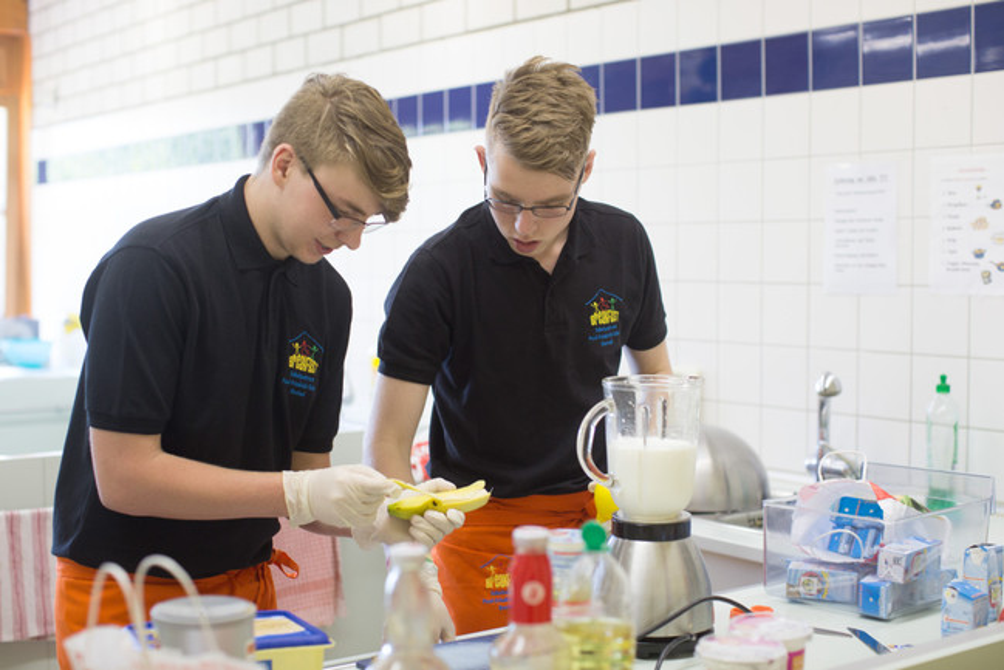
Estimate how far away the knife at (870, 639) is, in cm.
172.5
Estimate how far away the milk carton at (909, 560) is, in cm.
189.6
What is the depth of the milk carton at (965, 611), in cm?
177.1
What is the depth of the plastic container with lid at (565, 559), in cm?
134.5
